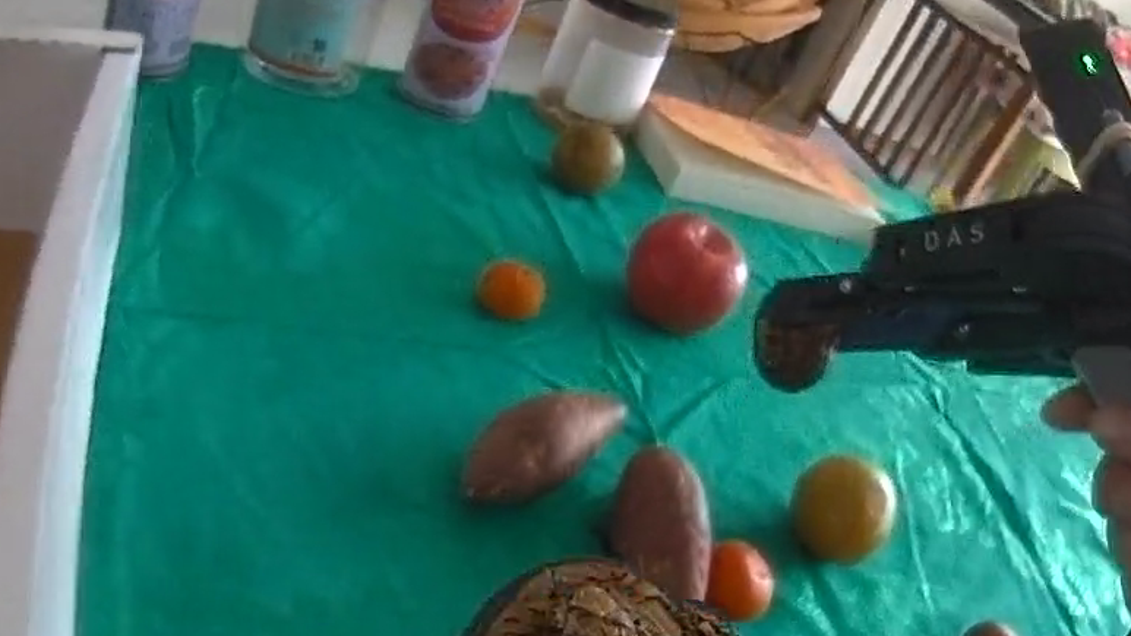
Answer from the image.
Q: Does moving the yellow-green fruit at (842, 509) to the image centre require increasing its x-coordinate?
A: no
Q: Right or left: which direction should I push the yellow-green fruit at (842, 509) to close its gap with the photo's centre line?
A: left
